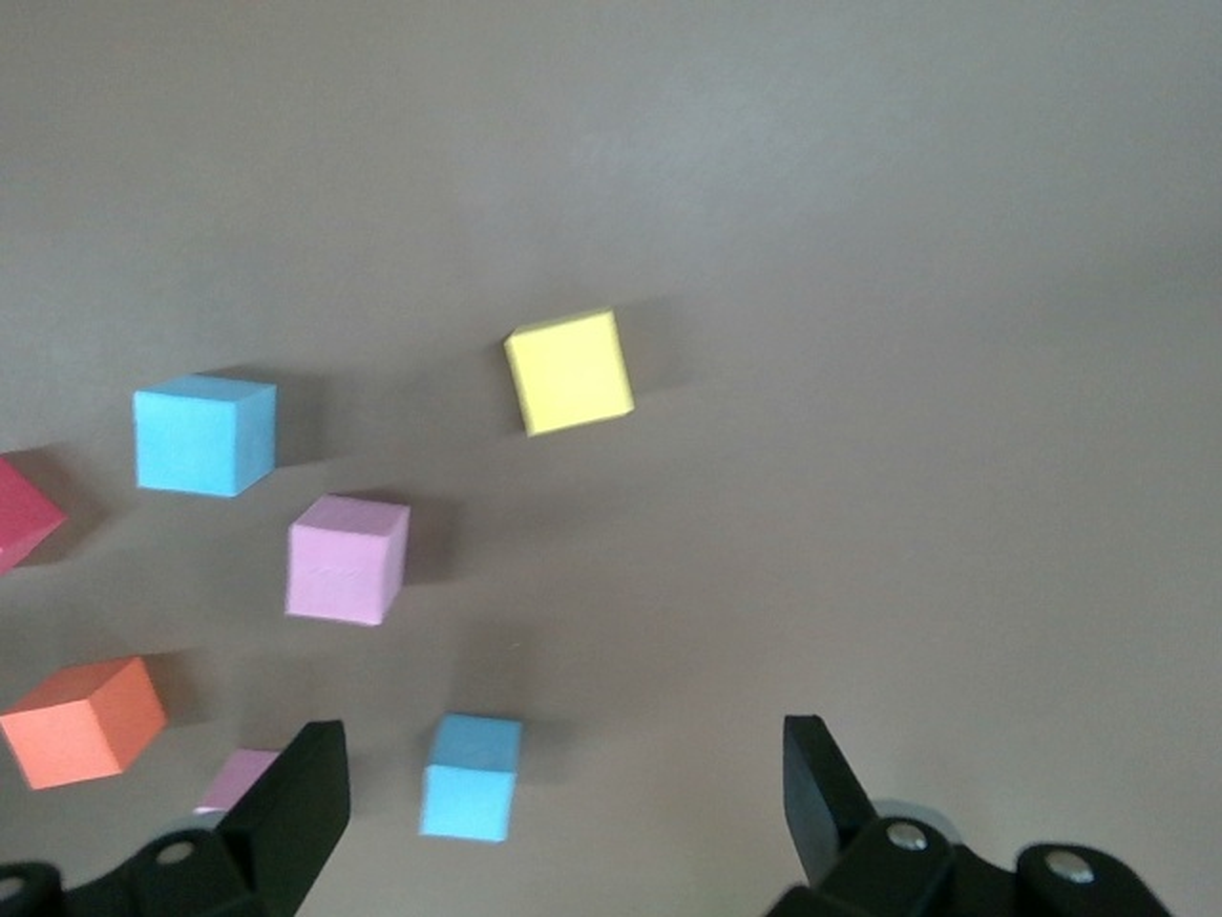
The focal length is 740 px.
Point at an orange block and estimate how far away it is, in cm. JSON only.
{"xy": [90, 717], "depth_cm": 48.9}
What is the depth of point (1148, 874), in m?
0.633
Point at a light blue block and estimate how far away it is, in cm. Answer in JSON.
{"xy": [205, 428], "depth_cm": 43.8}
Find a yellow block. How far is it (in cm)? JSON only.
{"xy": [566, 362], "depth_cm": 43.6}
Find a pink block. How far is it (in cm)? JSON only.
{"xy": [350, 543], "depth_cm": 46.3}
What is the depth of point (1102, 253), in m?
0.486
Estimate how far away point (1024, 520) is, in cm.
53.7
